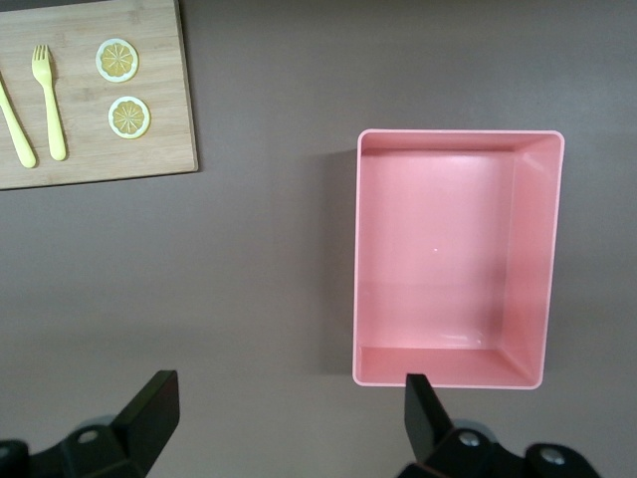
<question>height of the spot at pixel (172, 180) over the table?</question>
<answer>0.0 cm</answer>
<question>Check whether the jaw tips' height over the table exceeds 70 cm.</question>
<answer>Nope</answer>
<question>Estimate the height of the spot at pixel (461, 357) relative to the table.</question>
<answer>2.6 cm</answer>
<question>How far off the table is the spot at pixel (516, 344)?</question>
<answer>4.1 cm</answer>
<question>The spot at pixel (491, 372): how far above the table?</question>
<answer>6.6 cm</answer>
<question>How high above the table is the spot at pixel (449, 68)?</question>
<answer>0.0 cm</answer>
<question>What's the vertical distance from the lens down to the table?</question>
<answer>56.3 cm</answer>
